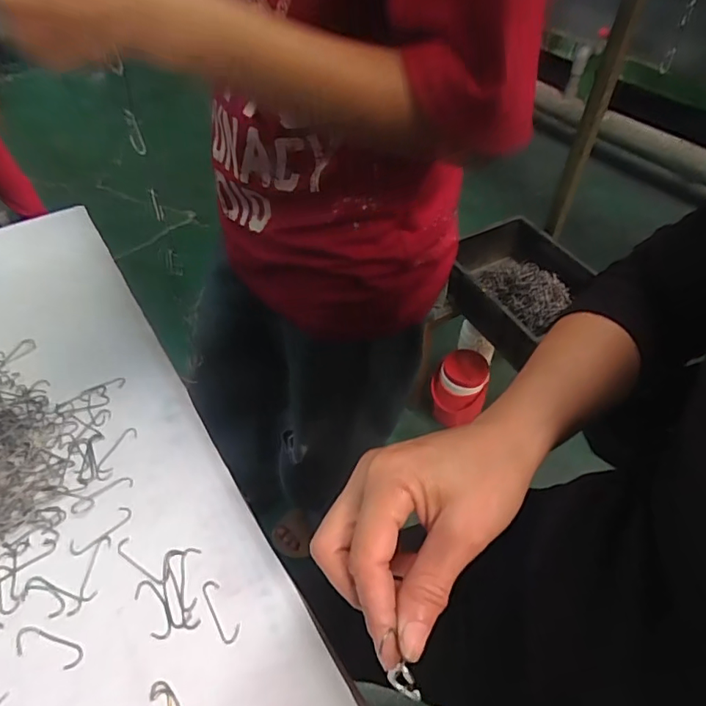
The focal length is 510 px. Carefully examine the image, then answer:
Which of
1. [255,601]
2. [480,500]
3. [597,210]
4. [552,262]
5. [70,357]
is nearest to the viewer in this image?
[480,500]

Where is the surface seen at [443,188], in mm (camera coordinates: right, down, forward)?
(84, -153, 476)

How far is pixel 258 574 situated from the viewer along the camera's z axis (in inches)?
13.57

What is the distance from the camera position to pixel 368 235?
47.7 centimetres

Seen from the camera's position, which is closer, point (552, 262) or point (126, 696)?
point (126, 696)

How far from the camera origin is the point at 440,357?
4.956 ft

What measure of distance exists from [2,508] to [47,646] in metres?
0.110

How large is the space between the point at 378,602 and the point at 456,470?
2.56 inches

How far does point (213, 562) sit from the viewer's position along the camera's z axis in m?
0.349

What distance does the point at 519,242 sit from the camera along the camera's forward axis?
1228 mm

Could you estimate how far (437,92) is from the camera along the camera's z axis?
0.349m

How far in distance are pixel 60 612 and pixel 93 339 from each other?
24.8 cm

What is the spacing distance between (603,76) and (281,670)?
1.061 m

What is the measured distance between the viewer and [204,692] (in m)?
0.301

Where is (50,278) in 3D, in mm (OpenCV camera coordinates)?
(-327, -80, 552)

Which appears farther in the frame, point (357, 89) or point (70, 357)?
point (70, 357)

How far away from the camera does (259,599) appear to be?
0.333 m

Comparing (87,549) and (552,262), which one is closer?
(87,549)

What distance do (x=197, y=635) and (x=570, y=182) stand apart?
110.4 centimetres

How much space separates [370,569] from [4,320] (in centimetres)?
46.9

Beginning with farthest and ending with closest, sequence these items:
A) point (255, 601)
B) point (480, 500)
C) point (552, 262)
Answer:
point (552, 262) → point (255, 601) → point (480, 500)

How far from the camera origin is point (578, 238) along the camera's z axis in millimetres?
1988

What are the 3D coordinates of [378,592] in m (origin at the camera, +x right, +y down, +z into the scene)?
(0.011, 0.100, 0.214)
